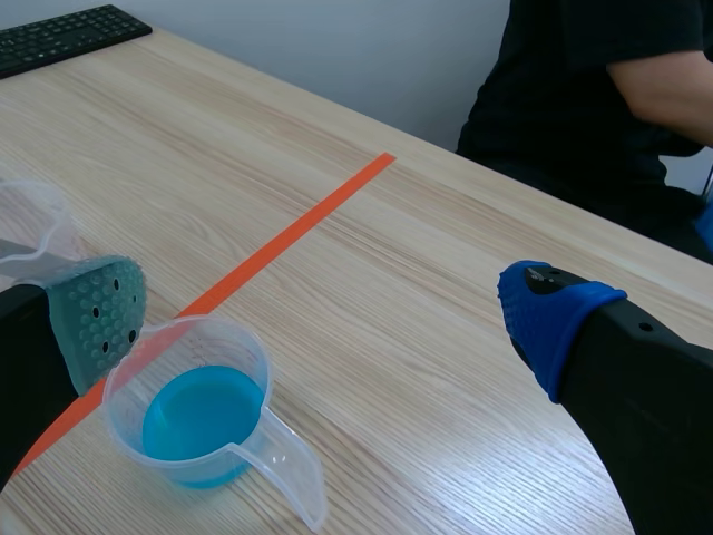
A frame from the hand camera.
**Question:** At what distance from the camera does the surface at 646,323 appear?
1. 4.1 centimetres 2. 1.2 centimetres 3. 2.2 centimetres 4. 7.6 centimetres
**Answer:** 4. 7.6 centimetres

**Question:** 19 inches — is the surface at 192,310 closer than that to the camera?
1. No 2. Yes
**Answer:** 2. Yes

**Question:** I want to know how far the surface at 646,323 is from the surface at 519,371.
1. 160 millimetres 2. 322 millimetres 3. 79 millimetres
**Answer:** 2. 322 millimetres

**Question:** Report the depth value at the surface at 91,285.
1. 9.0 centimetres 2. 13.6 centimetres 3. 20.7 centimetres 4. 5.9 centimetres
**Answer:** 1. 9.0 centimetres

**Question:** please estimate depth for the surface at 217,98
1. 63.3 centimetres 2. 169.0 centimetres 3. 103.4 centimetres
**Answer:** 1. 63.3 centimetres

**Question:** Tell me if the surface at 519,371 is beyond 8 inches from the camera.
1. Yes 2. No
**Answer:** 1. Yes

